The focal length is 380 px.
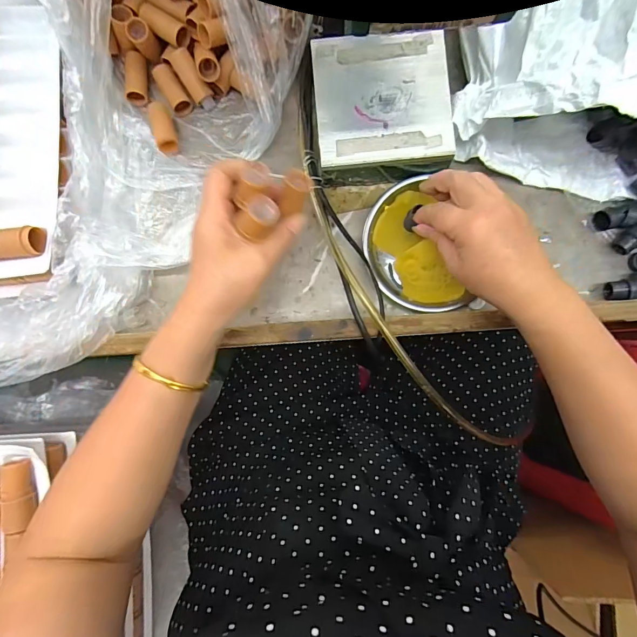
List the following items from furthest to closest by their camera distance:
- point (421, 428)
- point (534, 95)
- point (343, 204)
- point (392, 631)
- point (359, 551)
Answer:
point (421, 428), point (343, 204), point (534, 95), point (359, 551), point (392, 631)

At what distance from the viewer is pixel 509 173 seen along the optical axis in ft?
1.222

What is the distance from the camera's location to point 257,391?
1.513ft

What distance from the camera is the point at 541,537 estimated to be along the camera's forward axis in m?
0.644

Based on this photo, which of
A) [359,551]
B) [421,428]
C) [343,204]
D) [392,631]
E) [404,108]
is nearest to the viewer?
[392,631]

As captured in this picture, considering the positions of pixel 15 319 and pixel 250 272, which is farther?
pixel 15 319

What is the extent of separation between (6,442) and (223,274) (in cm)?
28.6

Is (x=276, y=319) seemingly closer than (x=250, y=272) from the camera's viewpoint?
No

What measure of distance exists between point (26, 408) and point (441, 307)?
622 millimetres

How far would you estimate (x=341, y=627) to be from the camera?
6.59 inches

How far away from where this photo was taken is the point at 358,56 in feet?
1.141

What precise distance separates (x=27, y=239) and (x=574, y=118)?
0.517 meters

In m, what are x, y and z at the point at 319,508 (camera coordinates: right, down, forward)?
(0.001, 0.152, 0.303)

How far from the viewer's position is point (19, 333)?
32.6 centimetres

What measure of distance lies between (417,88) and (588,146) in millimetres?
186

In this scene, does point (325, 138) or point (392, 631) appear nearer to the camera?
point (392, 631)

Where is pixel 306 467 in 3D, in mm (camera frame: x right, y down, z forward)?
(-11, 140, 355)

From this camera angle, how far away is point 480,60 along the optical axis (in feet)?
1.164

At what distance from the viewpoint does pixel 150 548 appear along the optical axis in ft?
1.831

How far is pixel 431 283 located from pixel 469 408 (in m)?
0.173

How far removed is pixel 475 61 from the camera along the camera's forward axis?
14.27 inches

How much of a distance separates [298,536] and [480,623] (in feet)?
0.467

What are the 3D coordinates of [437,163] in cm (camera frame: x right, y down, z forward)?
(11.1, -14.5, 35.3)
